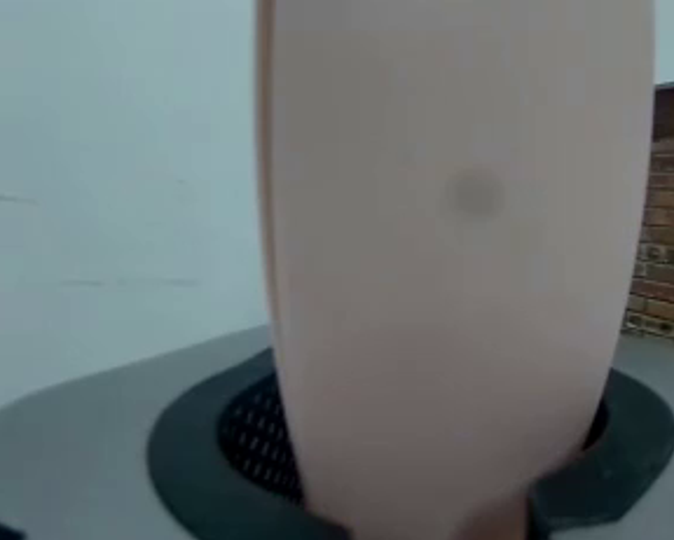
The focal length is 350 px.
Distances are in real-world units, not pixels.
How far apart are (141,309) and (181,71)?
0.48 meters

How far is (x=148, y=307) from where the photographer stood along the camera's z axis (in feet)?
2.34

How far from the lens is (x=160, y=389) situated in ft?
2.40

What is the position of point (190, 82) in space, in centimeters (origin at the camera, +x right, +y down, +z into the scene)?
(-30.4, -34.5, 61.7)

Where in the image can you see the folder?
(457, 129)

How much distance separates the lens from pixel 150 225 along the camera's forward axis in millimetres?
674

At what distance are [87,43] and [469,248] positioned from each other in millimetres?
797

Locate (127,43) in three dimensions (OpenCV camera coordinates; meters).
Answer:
(-0.427, -0.395, 0.550)

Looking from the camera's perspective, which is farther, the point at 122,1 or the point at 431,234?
the point at 122,1

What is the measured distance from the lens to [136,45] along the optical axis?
1.829 ft

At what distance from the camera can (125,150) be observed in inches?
24.25

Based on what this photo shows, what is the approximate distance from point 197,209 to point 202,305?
19.7 cm

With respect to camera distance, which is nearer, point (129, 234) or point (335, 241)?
point (335, 241)

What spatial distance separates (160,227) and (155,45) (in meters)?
0.36

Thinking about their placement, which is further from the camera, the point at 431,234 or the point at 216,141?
the point at 216,141

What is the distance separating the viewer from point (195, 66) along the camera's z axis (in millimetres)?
610

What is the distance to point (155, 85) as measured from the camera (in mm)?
595

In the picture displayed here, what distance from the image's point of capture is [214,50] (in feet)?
2.00
